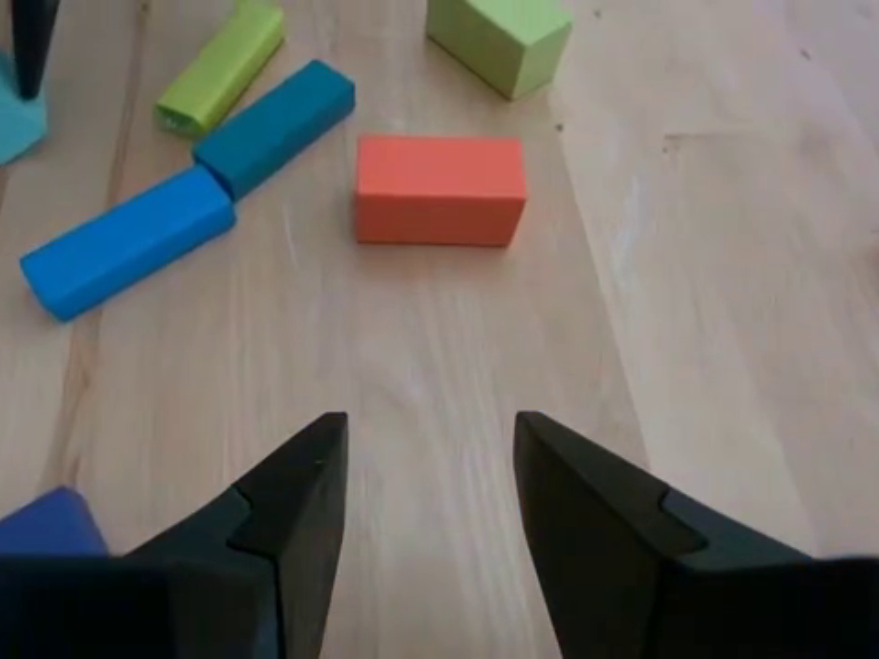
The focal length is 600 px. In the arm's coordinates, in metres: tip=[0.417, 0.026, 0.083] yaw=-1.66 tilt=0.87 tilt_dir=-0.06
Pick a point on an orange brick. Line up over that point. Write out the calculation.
Orange brick: at (440, 187)
Where the gripper would land: (417, 531)
Error right in the picture ≈ 0.009 m
Error up in the picture ≈ 0.110 m
Picture right, in the arm's axes = (cos(yaw), sin(yaw)) = (cos(-1.66), sin(-1.66)) = (-0.089, -0.996)
Picture up, in the arm's axes = (-sin(yaw), cos(yaw)) = (0.996, -0.089)
Move = error right × picture right + error up × picture up = 0.009 × (-0.089, -0.996) + 0.110 × (0.996, -0.089) = (0.109, -0.019) m
New position = tip + move = (0.417, 0.026) + (0.109, -0.019) = (0.526, 0.007) m
Length of the move = √(0.109² + (-0.019)²) = 0.111 m
Lined up before the move (within 0.02 m)? 0.111 ≥ 0.02, so no
